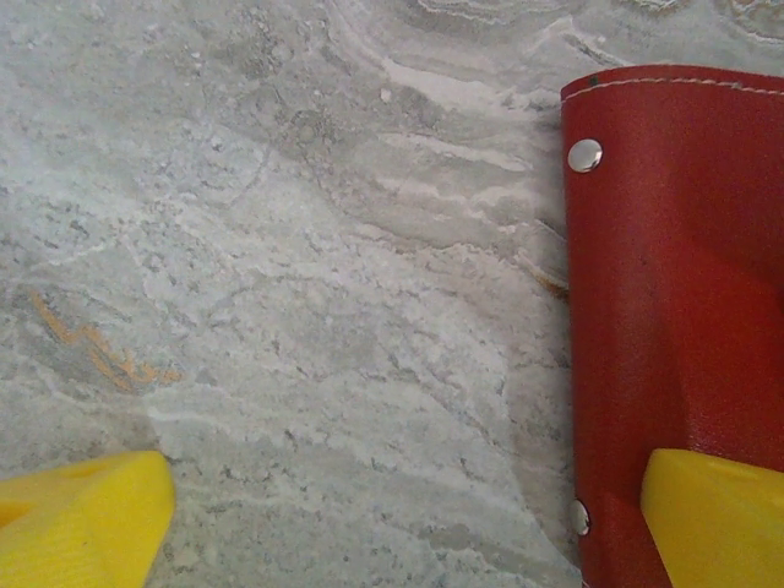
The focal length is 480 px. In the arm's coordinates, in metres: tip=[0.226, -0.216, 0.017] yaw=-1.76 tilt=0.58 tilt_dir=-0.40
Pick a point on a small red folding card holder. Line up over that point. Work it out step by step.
Small red folding card holder: pixel (676, 178)
Spot straight below the gripper: (401, 468)
Error right in the picture ≈ 0.050 m
Error up in the picture ≈ 0.056 m
Picture right, in the arm's axes = (cos(yaw), sin(yaw)) = (cos(-1.76), sin(-1.76)) = (-0.188, -0.982)
Picture up, in the arm's axes = (-sin(yaw), cos(yaw)) = (0.982, -0.188)
Move = error right × picture right + error up × picture up = 0.050 × (-0.188, -0.982) + 0.056 × (0.982, -0.188) = (0.046, -0.060) m
New position = tip + move = (0.226, -0.216) + (0.046, -0.060) = (0.272, -0.276) m
Length of the move = √(0.046² + (-0.060)²) = 0.076 m
Lined up already (within 0.02 m)? 0.076 ≥ 0.02, so no
